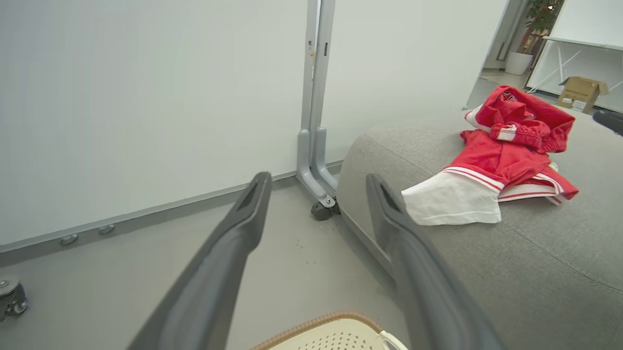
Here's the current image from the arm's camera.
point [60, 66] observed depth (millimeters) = 414
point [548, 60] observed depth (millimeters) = 2580
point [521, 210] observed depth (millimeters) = 349
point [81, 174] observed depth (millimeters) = 517
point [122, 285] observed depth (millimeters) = 530
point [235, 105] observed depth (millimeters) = 633
